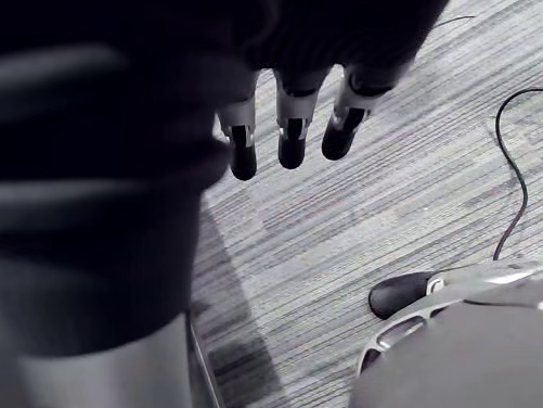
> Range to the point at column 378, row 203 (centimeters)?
61.5
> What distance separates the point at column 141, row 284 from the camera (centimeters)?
5.5
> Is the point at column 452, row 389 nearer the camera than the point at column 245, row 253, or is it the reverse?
point at column 452, row 389
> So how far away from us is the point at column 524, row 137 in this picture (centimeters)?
59.6
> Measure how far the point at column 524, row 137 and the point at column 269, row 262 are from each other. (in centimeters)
49.0
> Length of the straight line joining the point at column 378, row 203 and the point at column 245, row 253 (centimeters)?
26.7
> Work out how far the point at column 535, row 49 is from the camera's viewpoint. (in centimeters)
64.0
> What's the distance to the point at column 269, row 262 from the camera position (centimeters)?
62.4
